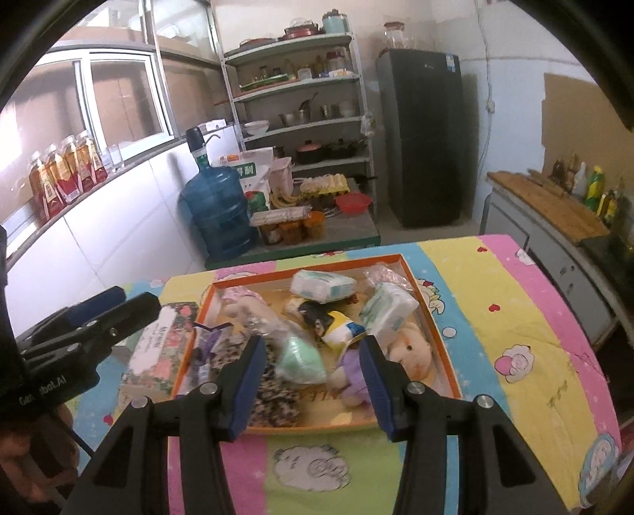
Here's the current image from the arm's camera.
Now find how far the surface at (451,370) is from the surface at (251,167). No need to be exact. 4 feet
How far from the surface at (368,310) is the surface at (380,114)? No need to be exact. 7 feet
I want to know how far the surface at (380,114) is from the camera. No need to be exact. 6 feet
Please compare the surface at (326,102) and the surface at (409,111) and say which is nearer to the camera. the surface at (409,111)
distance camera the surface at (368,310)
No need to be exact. 1 foot
